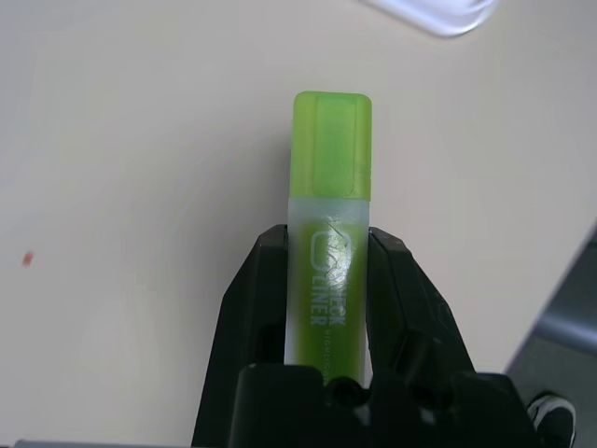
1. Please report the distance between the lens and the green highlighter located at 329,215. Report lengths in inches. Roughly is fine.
4 in
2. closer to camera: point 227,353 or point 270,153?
point 227,353
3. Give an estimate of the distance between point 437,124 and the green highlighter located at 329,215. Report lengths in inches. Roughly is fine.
4 in
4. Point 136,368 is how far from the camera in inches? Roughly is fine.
6 in
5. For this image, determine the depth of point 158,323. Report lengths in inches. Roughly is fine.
7 in
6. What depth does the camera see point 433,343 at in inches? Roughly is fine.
3 in
